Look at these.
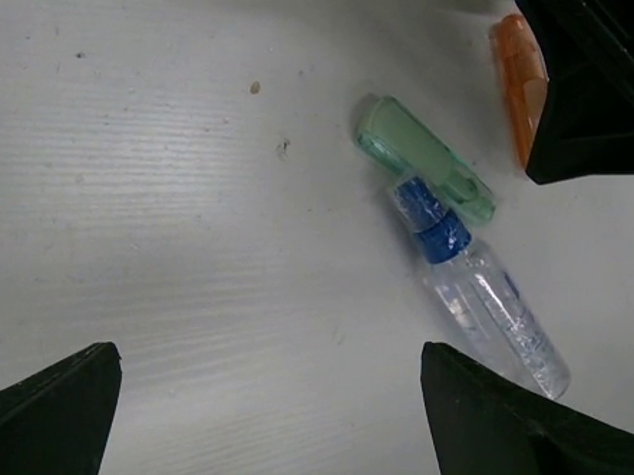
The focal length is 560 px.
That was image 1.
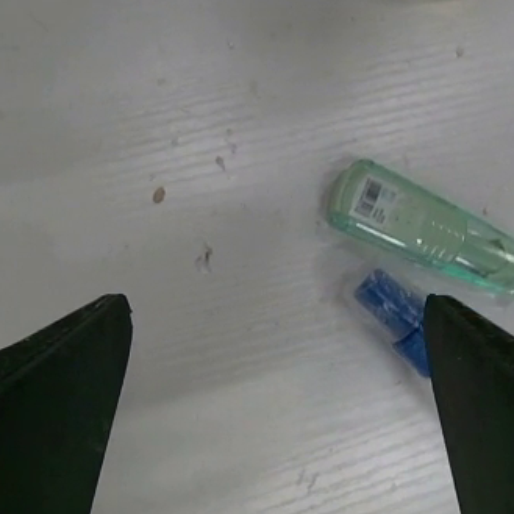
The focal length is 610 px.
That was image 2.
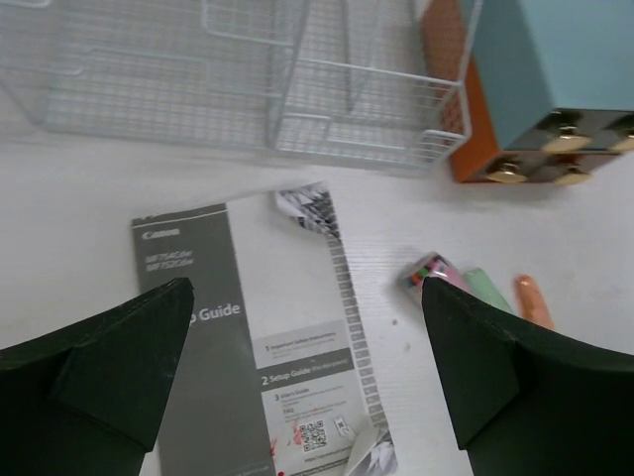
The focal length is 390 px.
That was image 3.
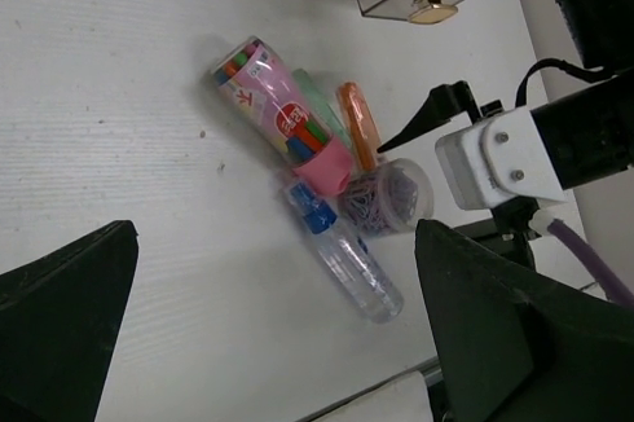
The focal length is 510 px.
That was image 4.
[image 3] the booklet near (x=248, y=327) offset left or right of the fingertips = 2.3 inches to the left
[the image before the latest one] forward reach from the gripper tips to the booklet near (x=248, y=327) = 3.1 inches
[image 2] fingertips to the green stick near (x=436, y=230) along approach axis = 2.3 inches
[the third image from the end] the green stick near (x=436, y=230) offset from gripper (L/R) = 2.2 inches to the right
